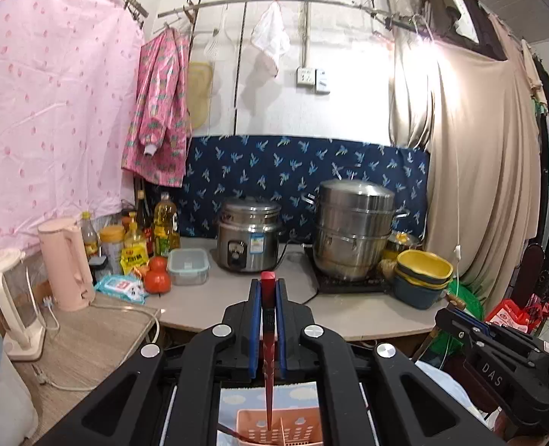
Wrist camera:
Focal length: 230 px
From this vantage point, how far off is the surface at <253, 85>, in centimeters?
101.8 cm

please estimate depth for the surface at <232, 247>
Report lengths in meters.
0.807 m

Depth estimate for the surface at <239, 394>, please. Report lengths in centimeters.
38.2 cm

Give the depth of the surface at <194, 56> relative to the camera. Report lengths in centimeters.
95.9 cm

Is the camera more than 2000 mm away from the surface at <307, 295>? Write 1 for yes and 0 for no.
0

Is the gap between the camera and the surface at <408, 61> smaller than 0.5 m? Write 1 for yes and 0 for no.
0

